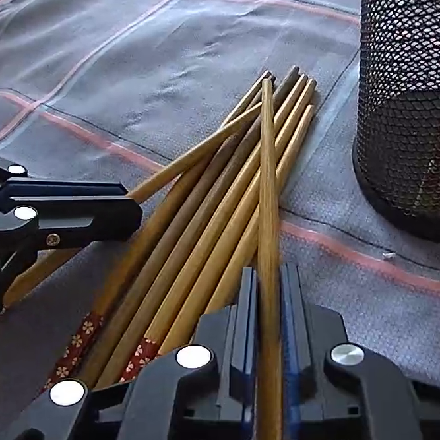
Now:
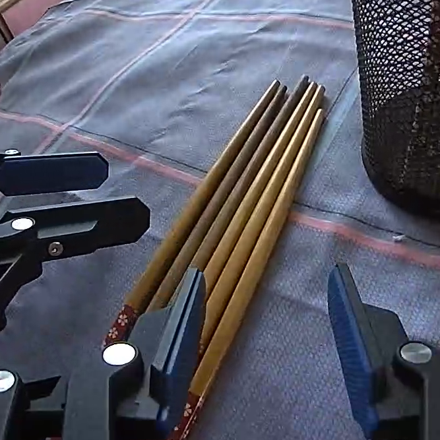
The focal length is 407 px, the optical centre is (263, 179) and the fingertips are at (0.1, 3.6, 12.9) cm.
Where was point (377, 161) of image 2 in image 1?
[369, 169]
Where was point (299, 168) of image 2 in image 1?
[284, 169]
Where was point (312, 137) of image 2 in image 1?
[300, 136]
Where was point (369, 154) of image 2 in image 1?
[361, 161]
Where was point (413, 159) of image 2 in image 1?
[408, 170]
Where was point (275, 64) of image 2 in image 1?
[263, 52]
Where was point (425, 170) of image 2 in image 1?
[420, 183]
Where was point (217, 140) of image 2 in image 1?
[196, 130]
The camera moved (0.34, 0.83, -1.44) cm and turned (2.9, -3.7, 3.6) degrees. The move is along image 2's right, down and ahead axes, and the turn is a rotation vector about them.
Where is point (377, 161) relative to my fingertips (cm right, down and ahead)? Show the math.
Match in image 1: (369, 169)
Lens distortion: small
Corrected for the turn = (369, 169) rotated by (-2.9, 3.7, -3.6) degrees = (397, 182)
Parallax in y = 182 - 161 = 21 px
Pixels from centre = 182 - 179 = 3 px
Depth = (focal length * move down - pixels from centre * move ahead) / parallax = (407 * 0.83 - 3 * (-1.44)) / 21 = (337.81 - (-4.32)) / 21 = 342.13 / 21 = 16.3 cm
Right of the camera = (x - centre x) * depth / focal length = (377 - 263) * 16.3 / 407 = 4.6 cm
Down from the camera = (y - centre y) * depth / focal length = (161 - 179) * 16.3 / 407 = -0.7 cm
Offset = (right, down, depth) - fingertips = (4.6, -0.7, 16.3) - (0.1, 3.6, 12.9) = (4.5, -4.3, 3.4) cm
If I closed now, would that point be between the fingertips? no
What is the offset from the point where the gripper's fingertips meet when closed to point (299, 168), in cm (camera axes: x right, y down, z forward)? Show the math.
Match in image 1: (284, 169)
Lens distortion: small
Corrected for the turn = (284, 169) rotated by (-2.9, 3.7, -3.6) degrees = (310, 187)
Parallax in y = 187 - 168 = 19 px
Pixels from centre = 187 - 179 = 8 px
Depth = (focal length * move down - pixels from centre * move ahead) / parallax = (407 * 0.83 - 8 * (-1.44)) / 19 = (337.81 - (-11.52)) / 19 = 349.33 / 19 = 18.4 cm
Right of the camera = (x - centre x) * depth / focal length = (299 - 263) * 18.4 / 407 = 1.6 cm
Down from the camera = (y - centre y) * depth / focal length = (168 - 179) * 18.4 / 407 = -0.5 cm
Offset = (right, down, depth) - fingertips = (1.6, -0.5, 18.4) - (0.1, 3.6, 12.9) = (1.5, -4.1, 5.5) cm
If I closed now, would that point be between the fingertips? no
